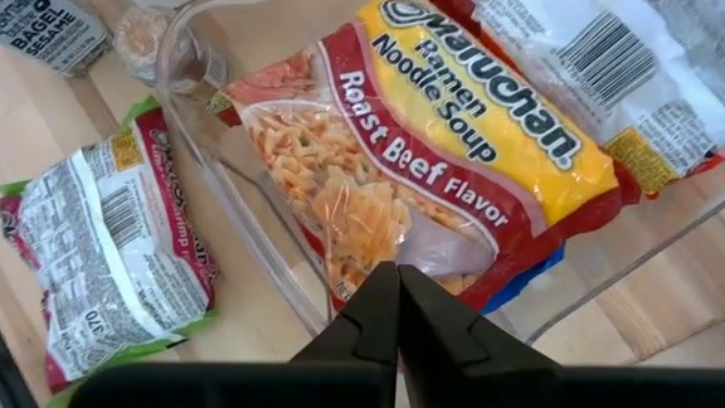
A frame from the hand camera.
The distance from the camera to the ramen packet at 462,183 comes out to 0.142 meters.
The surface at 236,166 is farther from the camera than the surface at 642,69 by 0.103 meters.
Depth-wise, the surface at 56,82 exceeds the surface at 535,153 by 0.132 meters.
